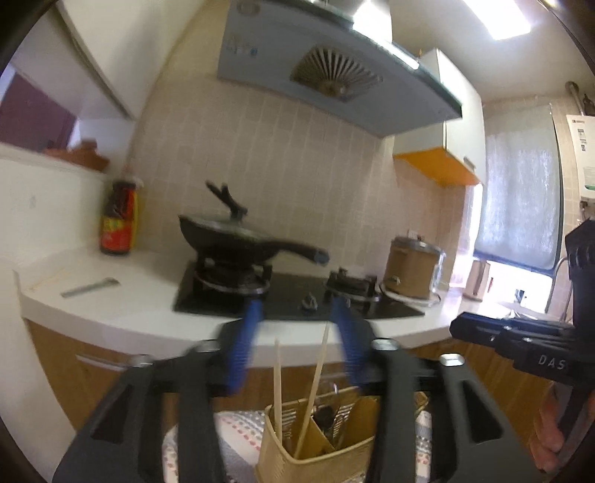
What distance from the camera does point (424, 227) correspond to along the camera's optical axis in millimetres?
1280

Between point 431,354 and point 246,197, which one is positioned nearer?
point 431,354

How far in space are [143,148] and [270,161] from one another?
534 millimetres

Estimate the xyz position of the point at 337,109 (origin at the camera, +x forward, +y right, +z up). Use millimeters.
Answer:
(912, 183, 634)

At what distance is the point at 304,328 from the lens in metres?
0.442

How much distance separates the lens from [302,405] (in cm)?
19.0

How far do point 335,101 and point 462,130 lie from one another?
688mm

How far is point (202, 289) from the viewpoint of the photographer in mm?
510

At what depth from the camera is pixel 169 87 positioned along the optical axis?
0.663 metres

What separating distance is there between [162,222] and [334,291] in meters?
0.685

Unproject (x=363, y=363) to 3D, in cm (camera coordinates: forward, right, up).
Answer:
(7.1, 2.3, -4.1)

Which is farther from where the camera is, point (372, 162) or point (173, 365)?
point (372, 162)

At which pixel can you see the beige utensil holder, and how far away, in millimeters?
[316, 442], 160 millimeters

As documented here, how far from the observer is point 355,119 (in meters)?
0.963

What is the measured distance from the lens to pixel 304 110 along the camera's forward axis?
899 mm

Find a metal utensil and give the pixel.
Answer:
(89, 288)

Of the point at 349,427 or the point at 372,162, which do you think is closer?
the point at 349,427

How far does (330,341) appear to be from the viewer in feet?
1.327

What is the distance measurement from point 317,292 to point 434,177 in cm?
110.7
